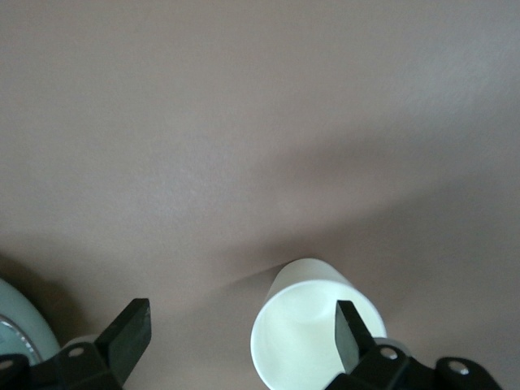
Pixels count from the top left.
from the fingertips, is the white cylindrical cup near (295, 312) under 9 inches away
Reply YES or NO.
YES
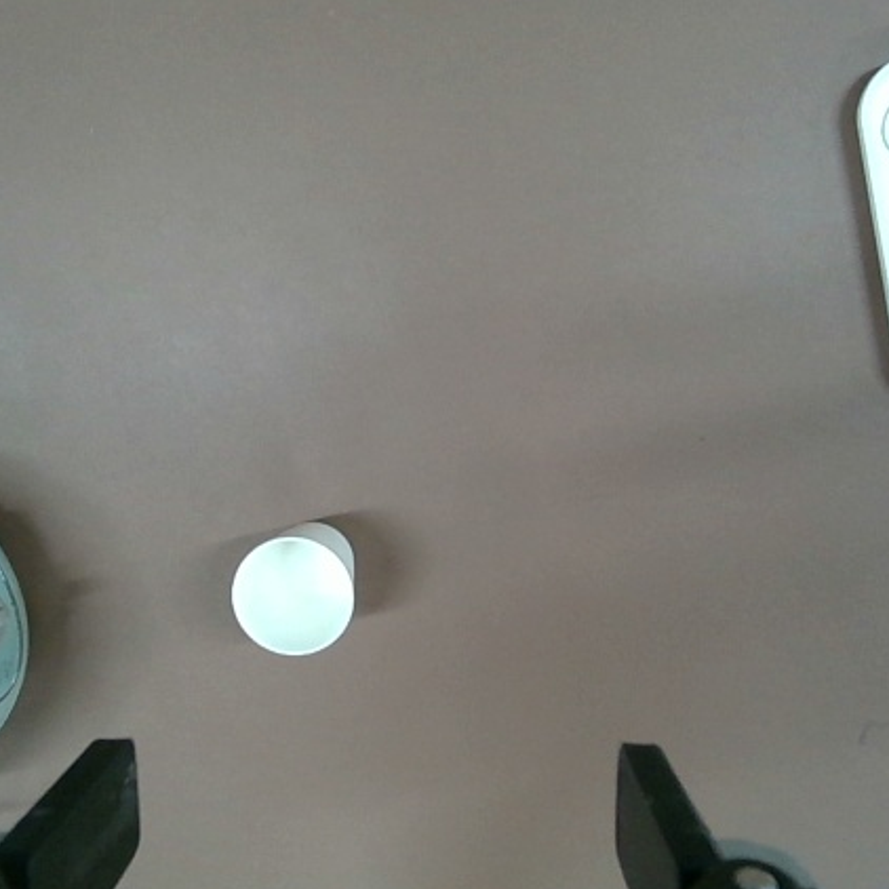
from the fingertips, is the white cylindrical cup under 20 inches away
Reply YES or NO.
YES
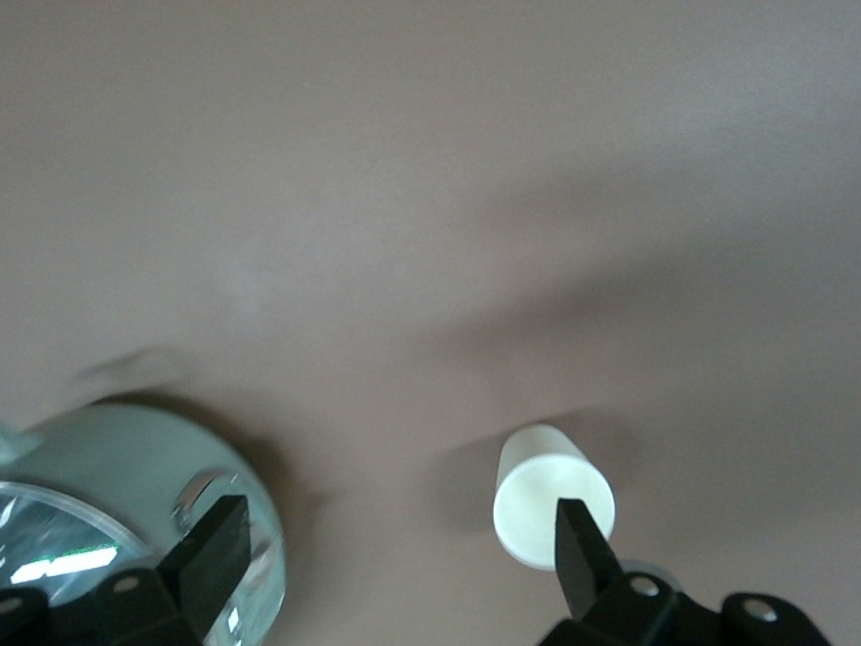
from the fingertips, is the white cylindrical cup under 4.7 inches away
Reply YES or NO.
NO
